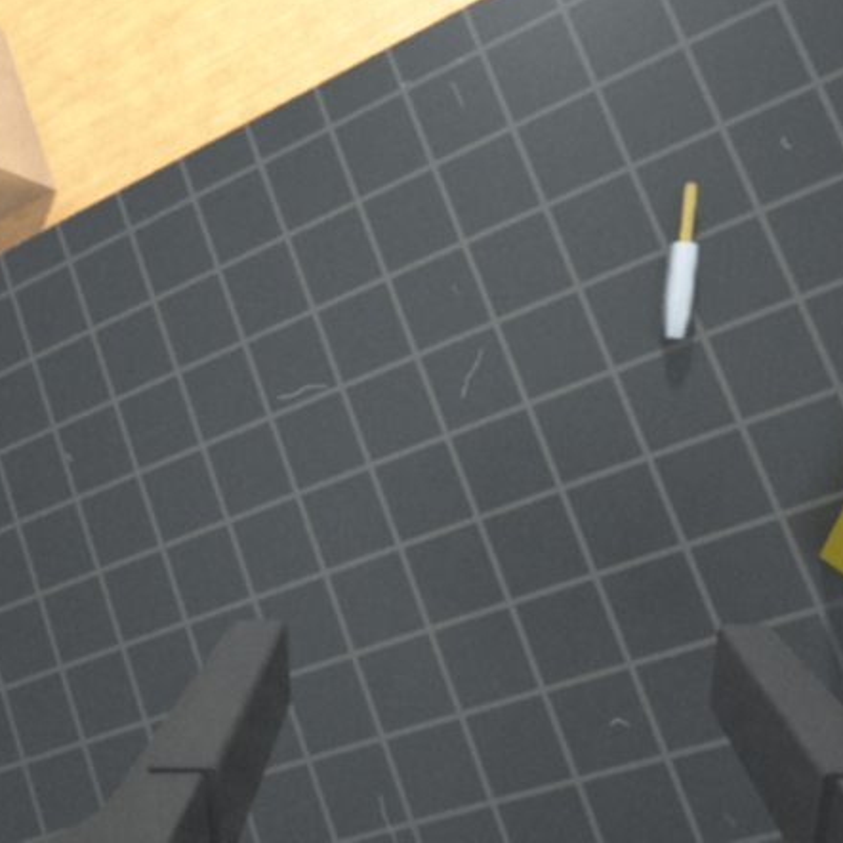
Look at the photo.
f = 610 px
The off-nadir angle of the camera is 16 degrees.
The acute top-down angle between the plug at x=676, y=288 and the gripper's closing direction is 84 degrees.
